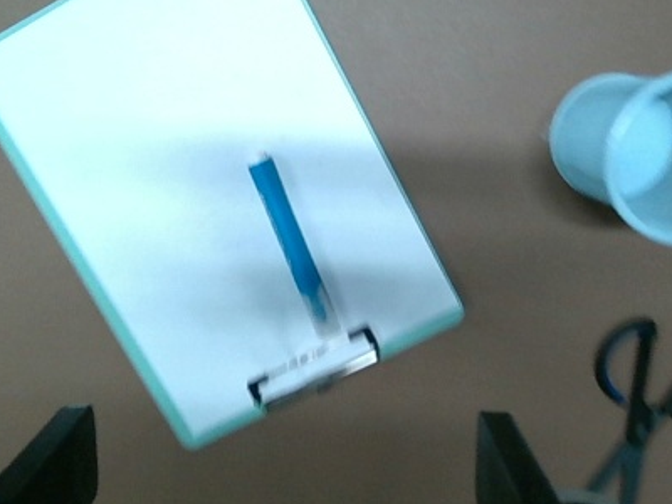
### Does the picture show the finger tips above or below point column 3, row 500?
above

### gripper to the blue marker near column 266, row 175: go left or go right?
left

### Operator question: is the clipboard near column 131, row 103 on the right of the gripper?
no

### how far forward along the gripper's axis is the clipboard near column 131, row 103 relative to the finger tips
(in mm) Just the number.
273

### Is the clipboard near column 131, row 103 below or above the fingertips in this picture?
above

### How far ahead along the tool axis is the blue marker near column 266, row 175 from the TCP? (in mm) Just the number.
259

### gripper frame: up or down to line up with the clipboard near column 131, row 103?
up

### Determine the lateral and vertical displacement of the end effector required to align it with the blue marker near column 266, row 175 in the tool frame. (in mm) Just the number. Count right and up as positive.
[-31, 40]

